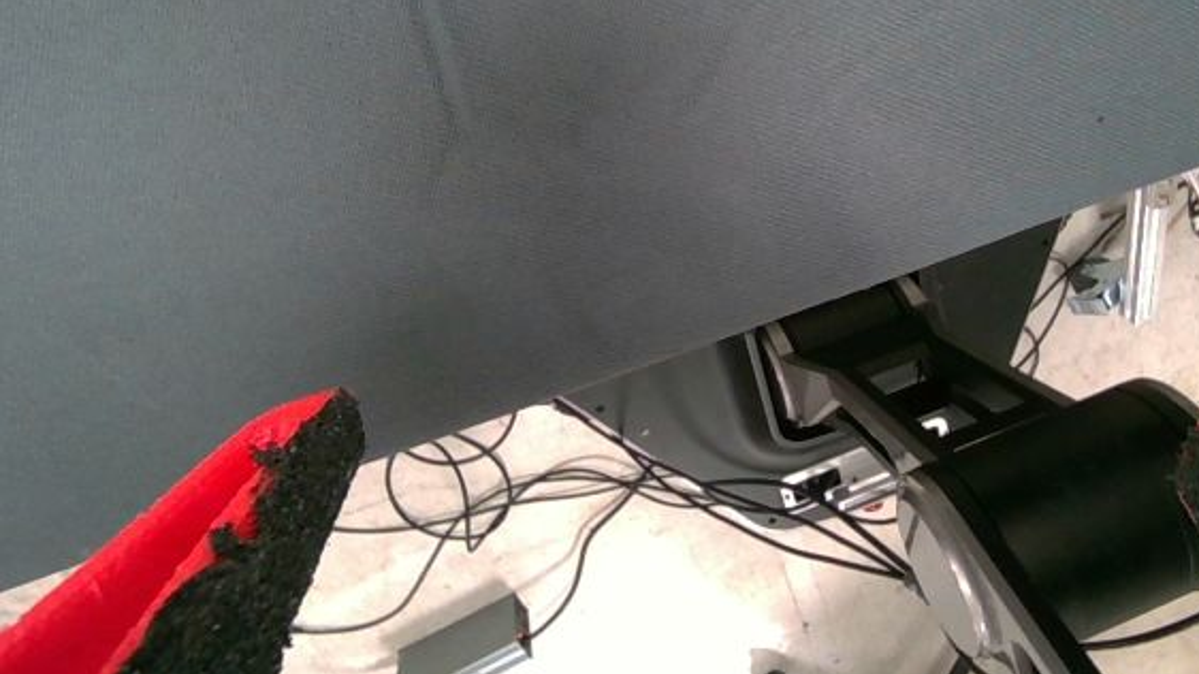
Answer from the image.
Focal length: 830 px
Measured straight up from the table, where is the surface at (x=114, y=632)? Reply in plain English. The surface at (x=114, y=632) is 10 centimetres above the table.
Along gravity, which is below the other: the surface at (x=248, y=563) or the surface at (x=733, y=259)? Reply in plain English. Of the surface at (x=248, y=563) and the surface at (x=733, y=259), the surface at (x=733, y=259) is lower.
